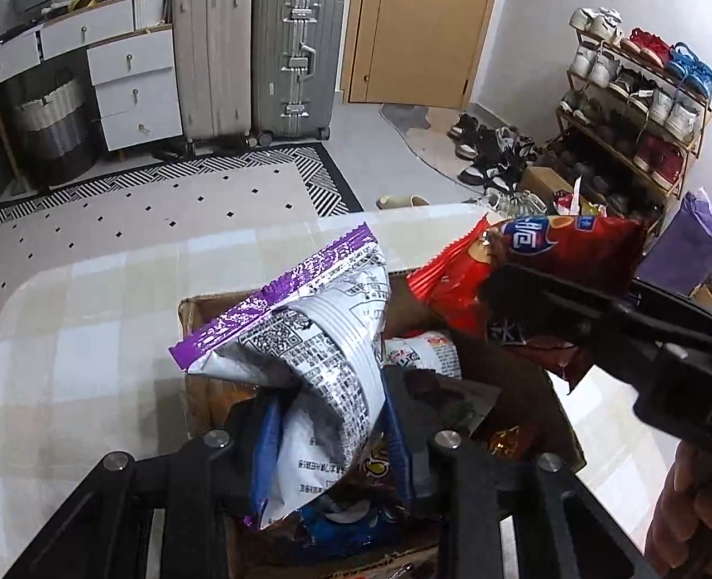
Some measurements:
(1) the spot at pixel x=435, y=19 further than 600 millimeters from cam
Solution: Yep
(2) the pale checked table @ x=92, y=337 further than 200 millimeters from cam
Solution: Yep
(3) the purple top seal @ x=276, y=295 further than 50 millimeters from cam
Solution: Yep
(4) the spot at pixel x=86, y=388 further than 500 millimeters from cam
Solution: Nope
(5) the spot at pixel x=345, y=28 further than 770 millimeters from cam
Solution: Yep
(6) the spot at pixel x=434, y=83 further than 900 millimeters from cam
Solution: Yep
